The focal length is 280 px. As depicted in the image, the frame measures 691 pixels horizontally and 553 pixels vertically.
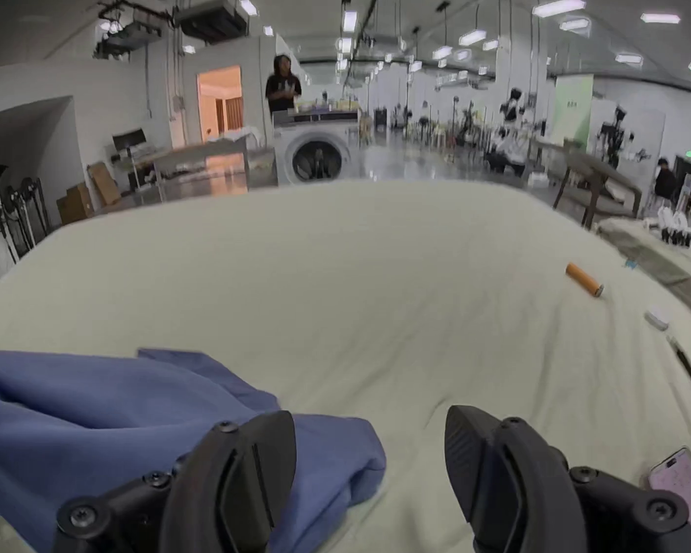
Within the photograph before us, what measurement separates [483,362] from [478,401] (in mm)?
47

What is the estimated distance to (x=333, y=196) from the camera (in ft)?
2.361

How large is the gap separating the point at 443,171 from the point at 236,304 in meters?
4.377

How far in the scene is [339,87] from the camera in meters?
6.400

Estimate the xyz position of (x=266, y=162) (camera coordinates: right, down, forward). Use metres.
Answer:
(-1.582, -2.226, 5.065)

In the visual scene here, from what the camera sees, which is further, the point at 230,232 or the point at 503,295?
the point at 230,232

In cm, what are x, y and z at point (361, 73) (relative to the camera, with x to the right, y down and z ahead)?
(27.5, -540.4, 619.2)

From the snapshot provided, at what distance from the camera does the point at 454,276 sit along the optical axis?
367mm

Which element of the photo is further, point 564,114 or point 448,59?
point 448,59

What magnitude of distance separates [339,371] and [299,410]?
0.052 m

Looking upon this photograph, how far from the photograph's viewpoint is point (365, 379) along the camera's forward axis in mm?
234

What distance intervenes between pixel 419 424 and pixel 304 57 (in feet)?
28.529

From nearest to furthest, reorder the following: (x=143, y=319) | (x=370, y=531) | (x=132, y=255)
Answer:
(x=370, y=531) → (x=143, y=319) → (x=132, y=255)

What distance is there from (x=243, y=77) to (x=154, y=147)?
2586 mm

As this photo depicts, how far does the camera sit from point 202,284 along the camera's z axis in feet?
1.256

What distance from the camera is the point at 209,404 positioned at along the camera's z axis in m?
0.202

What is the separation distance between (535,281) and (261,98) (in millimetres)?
7068

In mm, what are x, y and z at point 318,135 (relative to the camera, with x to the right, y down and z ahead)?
(-202, -972, 1772)

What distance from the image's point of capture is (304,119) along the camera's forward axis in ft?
5.610

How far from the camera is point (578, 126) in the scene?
125.18 inches

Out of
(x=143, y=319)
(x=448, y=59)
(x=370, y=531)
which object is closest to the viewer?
(x=370, y=531)

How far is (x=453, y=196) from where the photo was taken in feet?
2.354
